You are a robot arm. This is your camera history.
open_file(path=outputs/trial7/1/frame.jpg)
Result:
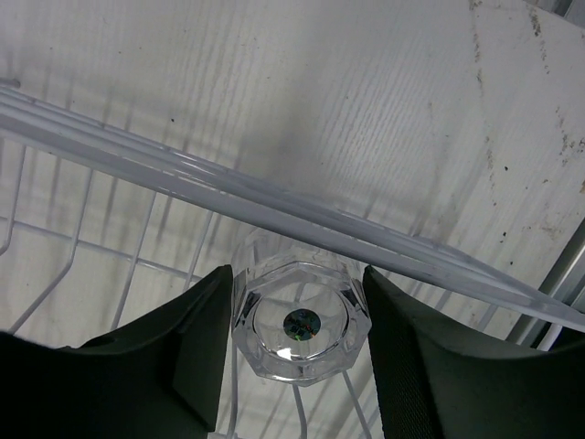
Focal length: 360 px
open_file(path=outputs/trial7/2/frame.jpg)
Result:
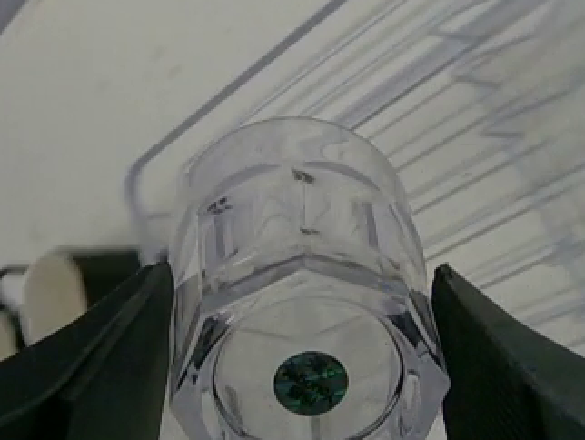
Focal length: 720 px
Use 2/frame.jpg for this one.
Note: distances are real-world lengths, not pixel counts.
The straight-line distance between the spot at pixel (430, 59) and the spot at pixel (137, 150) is 31.3 centimeters.
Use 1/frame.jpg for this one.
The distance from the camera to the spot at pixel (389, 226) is 21.4 centimeters.
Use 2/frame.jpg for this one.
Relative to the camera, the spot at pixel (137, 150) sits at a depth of 65.7 centimeters.
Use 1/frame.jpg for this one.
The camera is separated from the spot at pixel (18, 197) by 19.9 centimeters.
